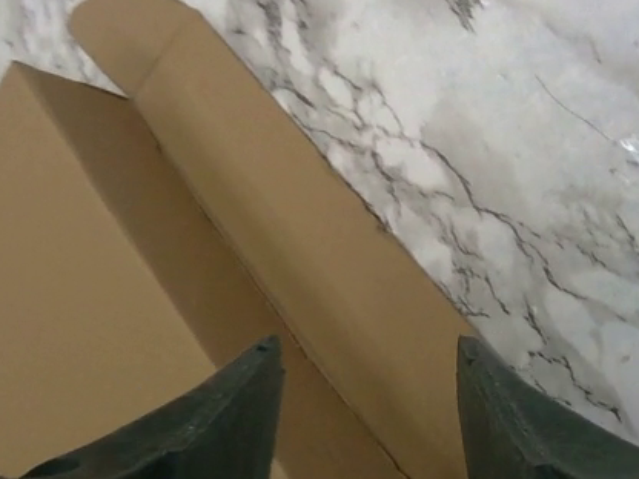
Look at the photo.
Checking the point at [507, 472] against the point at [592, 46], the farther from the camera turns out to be the point at [592, 46].
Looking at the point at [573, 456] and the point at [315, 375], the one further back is the point at [315, 375].
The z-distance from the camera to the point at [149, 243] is 23.5 cm.
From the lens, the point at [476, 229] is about 22.0 cm away.
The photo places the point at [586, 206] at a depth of 19.9 cm.
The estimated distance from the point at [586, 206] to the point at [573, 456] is 14.7 cm.
